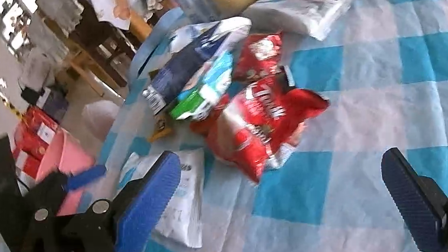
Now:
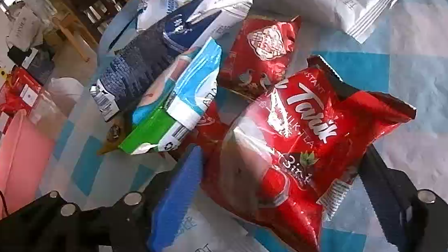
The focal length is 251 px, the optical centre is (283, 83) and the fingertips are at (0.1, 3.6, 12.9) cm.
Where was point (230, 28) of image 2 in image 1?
[237, 42]
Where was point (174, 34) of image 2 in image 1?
[202, 48]
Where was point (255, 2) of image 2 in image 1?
[253, 24]
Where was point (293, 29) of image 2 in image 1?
[279, 38]
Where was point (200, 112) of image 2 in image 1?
[219, 94]
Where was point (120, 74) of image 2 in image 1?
[166, 79]
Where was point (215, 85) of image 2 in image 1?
[229, 79]
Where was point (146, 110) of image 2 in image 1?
[187, 92]
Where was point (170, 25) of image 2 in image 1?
[199, 43]
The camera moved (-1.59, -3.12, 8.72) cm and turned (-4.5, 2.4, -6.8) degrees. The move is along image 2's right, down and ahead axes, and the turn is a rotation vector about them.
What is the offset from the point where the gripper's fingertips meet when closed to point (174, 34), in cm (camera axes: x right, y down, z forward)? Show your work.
Match in image 1: (202, 48)
Lens distortion: too large to triangulate
Depth ≈ 13.5 cm
Right of the camera ≈ -6.4 cm
Down from the camera ≈ -2.8 cm
From the fingertips = (right, down, depth) - fingertips = (-6.4, -2.8, 13.5) - (0.1, 3.6, 12.9) = (-6.5, -6.4, 0.6) cm
Is that point where the fingertips would close? no
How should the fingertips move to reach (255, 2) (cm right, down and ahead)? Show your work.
Match in image 1: (253, 24)
Lens distortion: small
Corrected for the turn = (253, 24) rotated by (4.5, -2.4, 6.8) degrees = (250, -1)
Parallax in x = 250 - 255 = -5 px, too small to triangulate
Depth ≈ 21.1 cm
Right of the camera ≈ -2.5 cm
Down from the camera ≈ -7.1 cm
From the fingertips = (right, down, depth) - fingertips = (-2.5, -7.1, 21.1) - (0.1, 3.6, 12.9) = (-2.6, -10.7, 8.2) cm
Is that point where the fingertips would close? no
